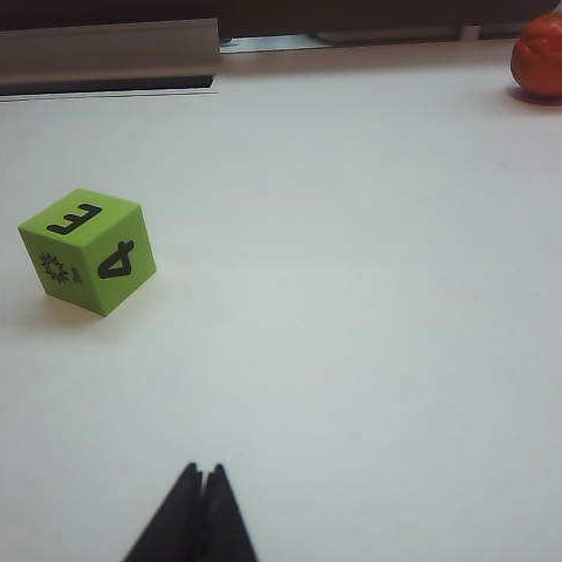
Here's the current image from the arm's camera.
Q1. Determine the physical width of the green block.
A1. 75 mm

